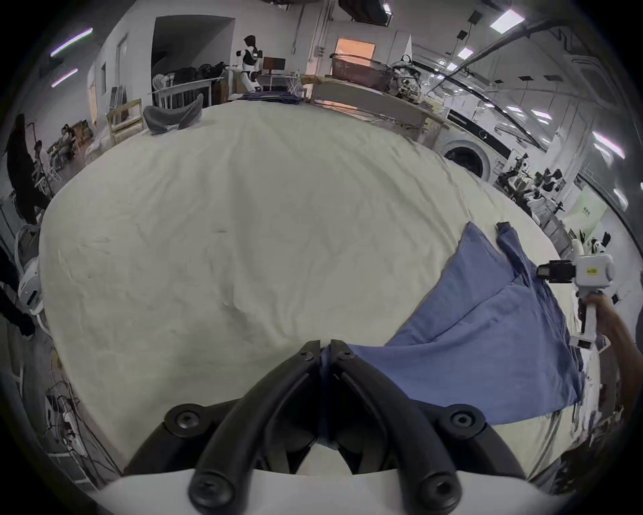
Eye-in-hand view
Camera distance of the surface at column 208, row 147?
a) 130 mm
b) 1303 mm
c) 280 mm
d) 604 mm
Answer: c) 280 mm
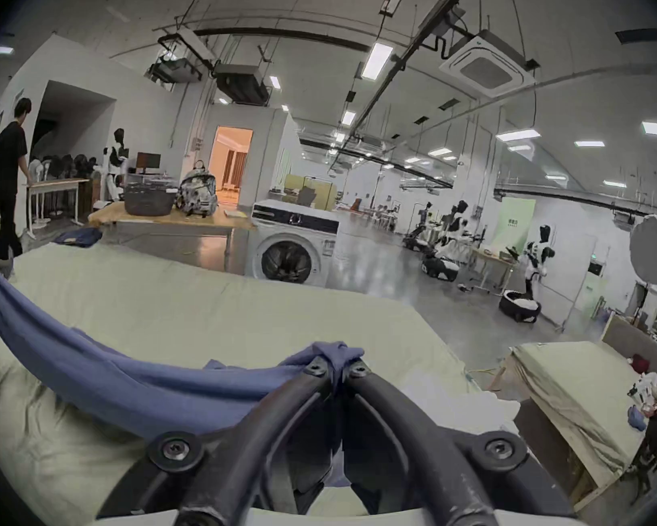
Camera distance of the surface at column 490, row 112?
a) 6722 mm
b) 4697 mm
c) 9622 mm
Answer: b) 4697 mm
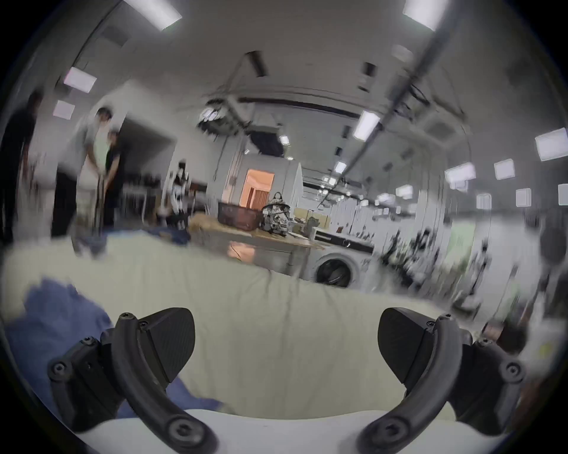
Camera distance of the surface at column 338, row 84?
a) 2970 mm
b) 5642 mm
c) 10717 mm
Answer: a) 2970 mm
